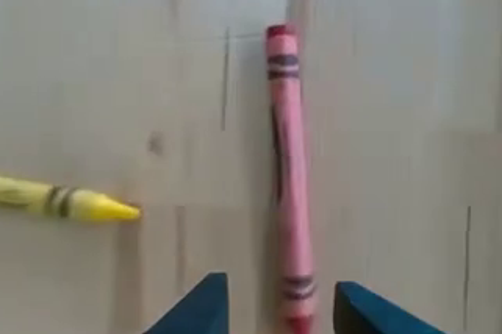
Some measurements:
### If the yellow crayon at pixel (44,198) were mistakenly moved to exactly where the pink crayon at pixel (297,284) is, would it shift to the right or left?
Right.

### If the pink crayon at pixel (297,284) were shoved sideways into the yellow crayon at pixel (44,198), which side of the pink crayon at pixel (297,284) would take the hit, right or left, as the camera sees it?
Left.

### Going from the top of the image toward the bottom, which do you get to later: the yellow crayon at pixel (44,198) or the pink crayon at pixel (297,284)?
The pink crayon.

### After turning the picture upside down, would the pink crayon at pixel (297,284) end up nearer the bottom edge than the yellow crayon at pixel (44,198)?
No.

